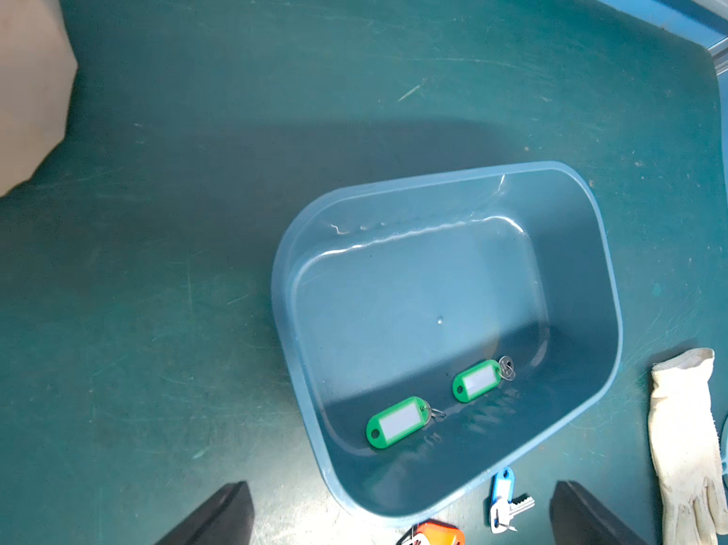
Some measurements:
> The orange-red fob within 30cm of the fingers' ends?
yes
